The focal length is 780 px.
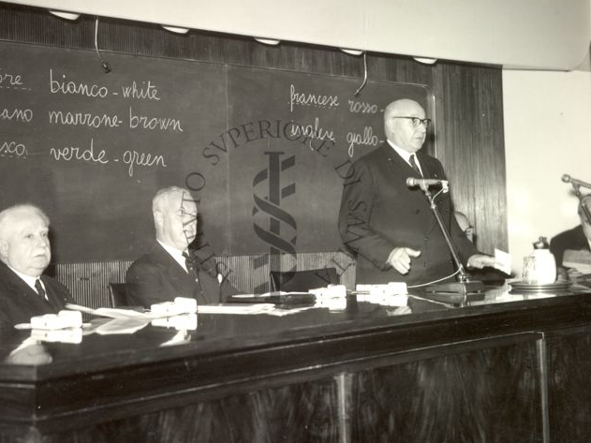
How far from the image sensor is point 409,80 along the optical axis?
17.0 feet

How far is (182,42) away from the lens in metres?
4.22

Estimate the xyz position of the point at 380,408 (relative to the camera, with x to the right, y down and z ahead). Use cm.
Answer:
(23, 51, 216)

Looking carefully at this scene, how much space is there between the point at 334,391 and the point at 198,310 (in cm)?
65

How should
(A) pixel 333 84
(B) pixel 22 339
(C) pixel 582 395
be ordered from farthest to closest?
(A) pixel 333 84
(C) pixel 582 395
(B) pixel 22 339

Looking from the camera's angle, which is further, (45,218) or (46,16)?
(46,16)

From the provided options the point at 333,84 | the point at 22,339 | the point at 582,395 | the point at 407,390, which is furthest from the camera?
the point at 333,84

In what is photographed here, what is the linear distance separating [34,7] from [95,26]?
316 mm

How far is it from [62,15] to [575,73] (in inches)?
151

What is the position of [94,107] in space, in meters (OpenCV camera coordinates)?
(-1.02, -0.58, 3.90)

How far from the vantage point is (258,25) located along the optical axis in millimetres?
4142

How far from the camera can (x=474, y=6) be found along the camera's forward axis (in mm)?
5086

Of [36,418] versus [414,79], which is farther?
[414,79]

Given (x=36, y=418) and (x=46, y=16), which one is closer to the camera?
(x=36, y=418)

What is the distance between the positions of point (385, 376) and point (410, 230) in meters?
1.37

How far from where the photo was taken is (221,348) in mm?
1795

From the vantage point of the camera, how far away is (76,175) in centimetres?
382

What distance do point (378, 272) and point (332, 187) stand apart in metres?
1.40

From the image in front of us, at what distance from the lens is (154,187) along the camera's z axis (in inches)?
160

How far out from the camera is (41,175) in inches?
146

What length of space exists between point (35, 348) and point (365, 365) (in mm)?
884

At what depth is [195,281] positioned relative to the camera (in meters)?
3.13

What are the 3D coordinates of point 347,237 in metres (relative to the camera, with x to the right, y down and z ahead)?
(0.21, 0.06, 3.20)
